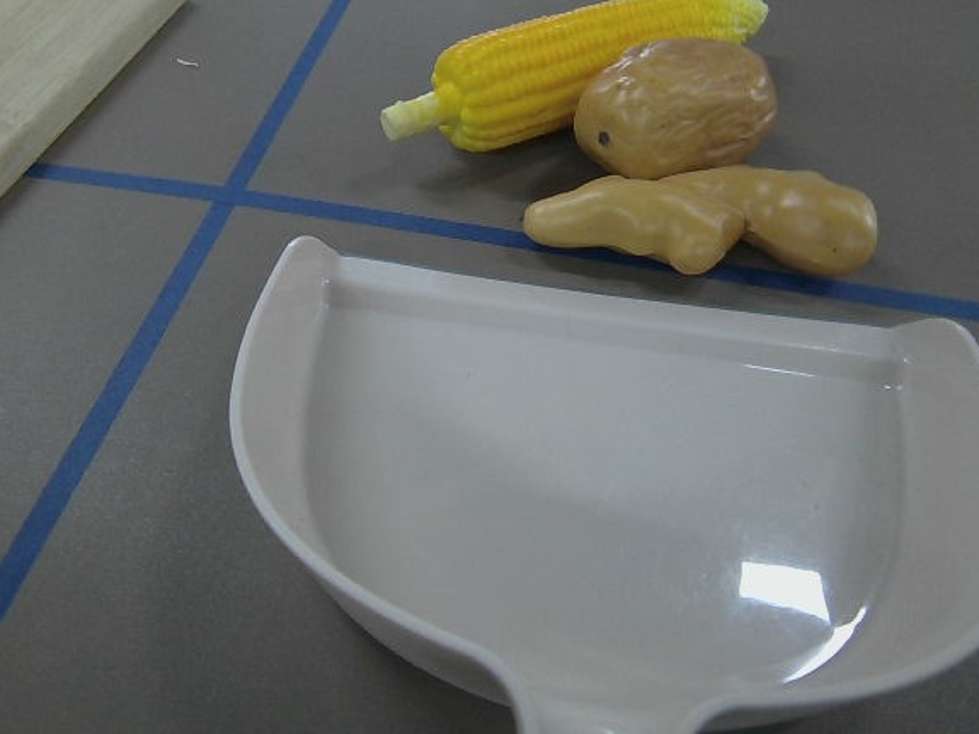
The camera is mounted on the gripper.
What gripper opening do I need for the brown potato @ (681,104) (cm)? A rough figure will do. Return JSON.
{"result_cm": 6}
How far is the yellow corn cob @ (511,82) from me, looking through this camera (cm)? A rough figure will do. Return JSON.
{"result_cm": 33}
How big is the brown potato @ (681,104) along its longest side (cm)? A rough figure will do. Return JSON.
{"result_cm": 8}
